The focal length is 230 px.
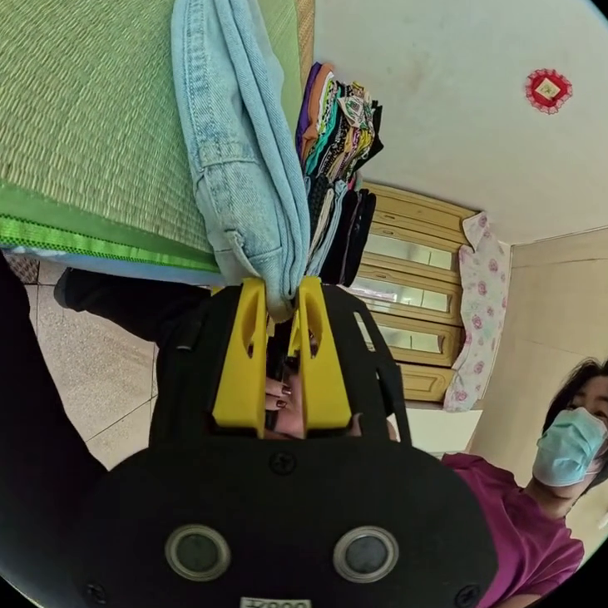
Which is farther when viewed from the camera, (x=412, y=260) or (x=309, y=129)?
(x=412, y=260)

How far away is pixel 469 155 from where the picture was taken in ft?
4.295

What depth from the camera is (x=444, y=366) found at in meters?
2.236

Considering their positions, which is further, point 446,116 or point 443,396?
point 443,396

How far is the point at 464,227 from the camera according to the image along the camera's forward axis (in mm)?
2134

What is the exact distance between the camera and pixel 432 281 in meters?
2.246

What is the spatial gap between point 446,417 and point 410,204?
236.0 centimetres

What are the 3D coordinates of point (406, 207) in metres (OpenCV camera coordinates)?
(1.073, -0.971, 2.171)

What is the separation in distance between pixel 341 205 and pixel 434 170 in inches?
51.61

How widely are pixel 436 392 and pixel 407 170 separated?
7.500 feet

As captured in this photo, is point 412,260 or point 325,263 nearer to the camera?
point 325,263

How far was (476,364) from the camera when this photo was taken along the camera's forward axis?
2.102 meters

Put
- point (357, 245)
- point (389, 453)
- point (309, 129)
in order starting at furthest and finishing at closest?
1. point (357, 245)
2. point (309, 129)
3. point (389, 453)

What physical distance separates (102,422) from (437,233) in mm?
3038

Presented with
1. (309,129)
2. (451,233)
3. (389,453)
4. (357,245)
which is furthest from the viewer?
(451,233)

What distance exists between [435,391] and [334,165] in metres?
2.437

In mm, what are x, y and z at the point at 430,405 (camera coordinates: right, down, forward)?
(1428, 1143, 2301)

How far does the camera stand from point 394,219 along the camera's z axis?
2174mm

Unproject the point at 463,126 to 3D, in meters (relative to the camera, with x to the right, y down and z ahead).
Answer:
(1.075, -1.107, 1.041)

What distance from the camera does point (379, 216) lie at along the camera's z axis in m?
2.170

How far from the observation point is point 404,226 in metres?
2.177

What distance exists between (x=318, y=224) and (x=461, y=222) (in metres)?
2.043

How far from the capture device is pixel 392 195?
7.116 feet
